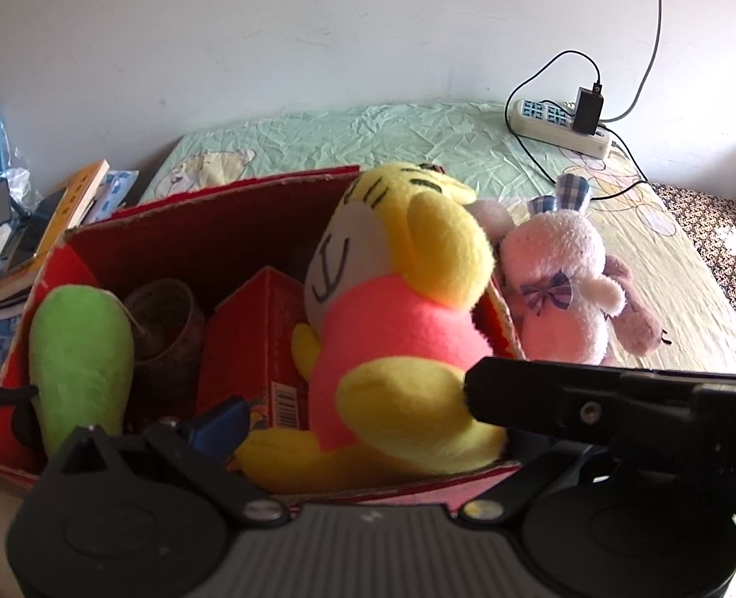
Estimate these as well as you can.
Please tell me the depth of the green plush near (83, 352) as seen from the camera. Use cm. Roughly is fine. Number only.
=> 17
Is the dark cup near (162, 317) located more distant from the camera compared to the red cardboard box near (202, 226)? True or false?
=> true
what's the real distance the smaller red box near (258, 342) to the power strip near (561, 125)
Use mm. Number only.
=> 532
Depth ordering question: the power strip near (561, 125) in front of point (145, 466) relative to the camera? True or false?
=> false
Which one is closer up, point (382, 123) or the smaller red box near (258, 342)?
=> smaller red box near (258, 342)
